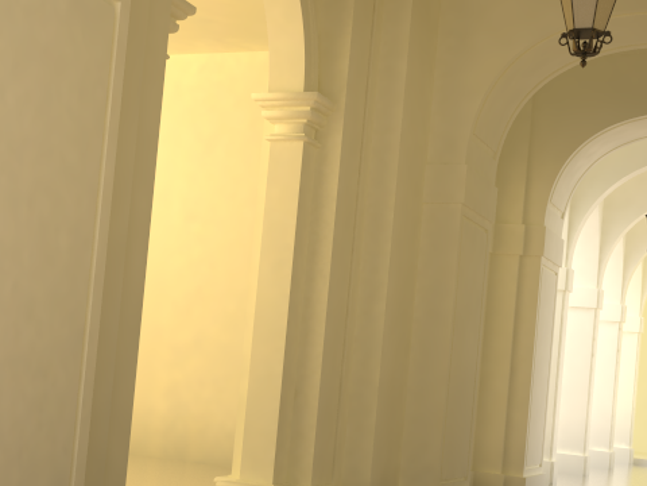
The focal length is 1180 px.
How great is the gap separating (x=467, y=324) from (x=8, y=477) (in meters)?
8.58

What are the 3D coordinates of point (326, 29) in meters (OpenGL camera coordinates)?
(0.02, 2.11, -11.96)

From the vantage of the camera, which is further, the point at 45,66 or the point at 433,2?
the point at 433,2

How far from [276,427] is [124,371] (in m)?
3.42

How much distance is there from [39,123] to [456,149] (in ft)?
26.2

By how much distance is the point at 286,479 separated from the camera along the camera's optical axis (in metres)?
11.4

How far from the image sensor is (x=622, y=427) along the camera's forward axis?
1285 inches

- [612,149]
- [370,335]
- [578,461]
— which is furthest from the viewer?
[578,461]

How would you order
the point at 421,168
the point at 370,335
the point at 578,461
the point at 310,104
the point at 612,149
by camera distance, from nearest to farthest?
the point at 310,104
the point at 370,335
the point at 421,168
the point at 612,149
the point at 578,461

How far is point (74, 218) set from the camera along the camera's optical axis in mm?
6039

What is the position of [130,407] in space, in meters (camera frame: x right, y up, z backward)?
(-1.35, -1.14, -8.10)

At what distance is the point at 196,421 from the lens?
18812 millimetres

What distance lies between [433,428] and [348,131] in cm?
337

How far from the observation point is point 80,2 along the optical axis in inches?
237

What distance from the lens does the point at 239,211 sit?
19.0 metres

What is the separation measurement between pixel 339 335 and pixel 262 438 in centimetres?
137

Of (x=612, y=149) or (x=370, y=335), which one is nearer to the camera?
(x=370, y=335)

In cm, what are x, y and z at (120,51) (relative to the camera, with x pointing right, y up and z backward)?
(-110, 103, -641)

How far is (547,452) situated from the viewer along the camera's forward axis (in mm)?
21914

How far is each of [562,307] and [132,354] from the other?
50.0 ft

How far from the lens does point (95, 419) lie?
7.17 meters

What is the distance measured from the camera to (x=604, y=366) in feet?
96.1

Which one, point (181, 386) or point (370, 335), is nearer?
point (370, 335)
